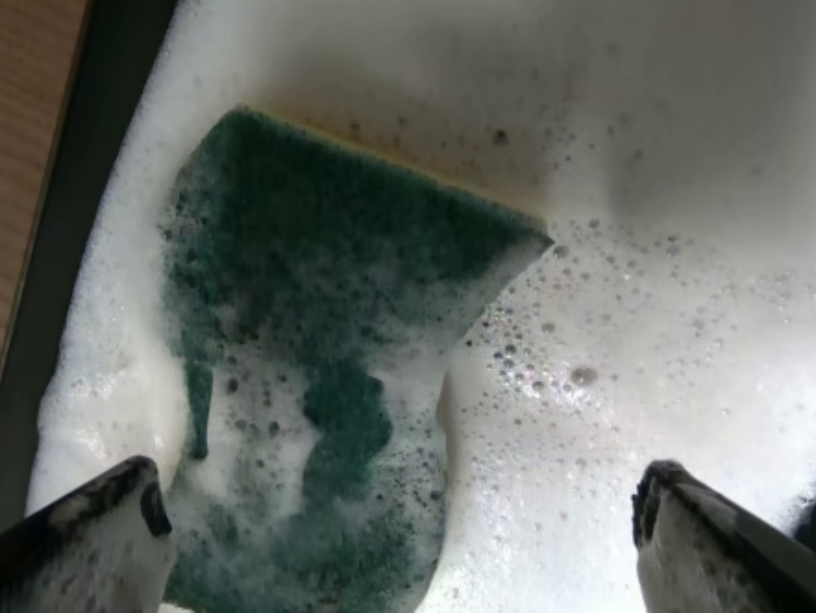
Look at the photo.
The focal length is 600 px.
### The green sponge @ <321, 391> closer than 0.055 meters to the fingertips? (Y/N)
Y

